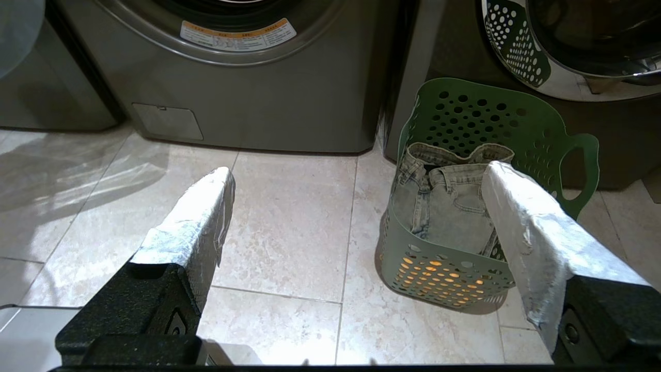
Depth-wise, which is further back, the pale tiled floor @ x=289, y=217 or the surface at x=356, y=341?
the pale tiled floor @ x=289, y=217
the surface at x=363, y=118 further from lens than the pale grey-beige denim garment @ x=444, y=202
yes
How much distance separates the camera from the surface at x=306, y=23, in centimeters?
68.3 centimeters
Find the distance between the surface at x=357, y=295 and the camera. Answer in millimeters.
748 millimeters
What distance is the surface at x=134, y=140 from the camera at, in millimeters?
991 millimeters
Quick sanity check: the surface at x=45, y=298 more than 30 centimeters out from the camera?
yes
